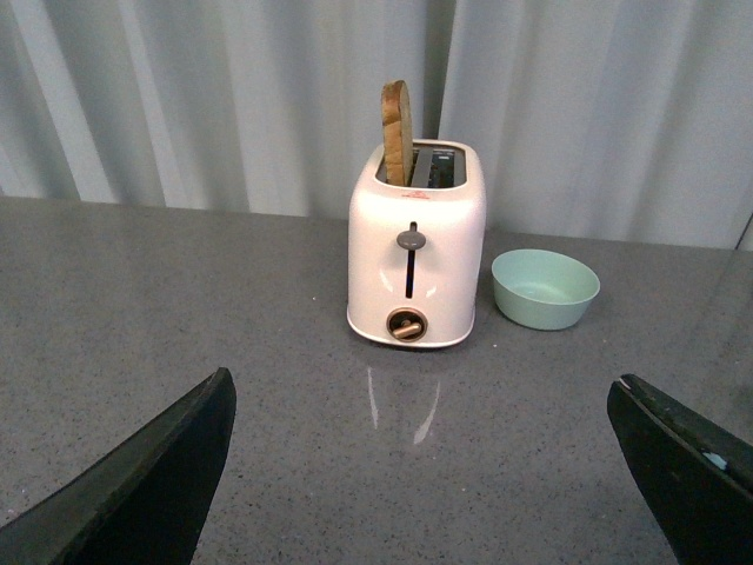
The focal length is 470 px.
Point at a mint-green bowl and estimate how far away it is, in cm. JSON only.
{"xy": [545, 288], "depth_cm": 58.6}
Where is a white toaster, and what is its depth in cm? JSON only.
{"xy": [417, 234], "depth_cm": 38.7}
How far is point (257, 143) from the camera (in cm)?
71.8
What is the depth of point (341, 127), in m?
0.702
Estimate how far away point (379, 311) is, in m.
0.452
